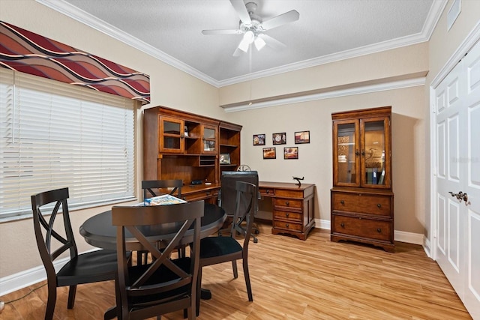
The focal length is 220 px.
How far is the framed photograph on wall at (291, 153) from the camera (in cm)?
416.2
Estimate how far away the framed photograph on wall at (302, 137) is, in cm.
404.7
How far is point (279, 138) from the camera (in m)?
4.29
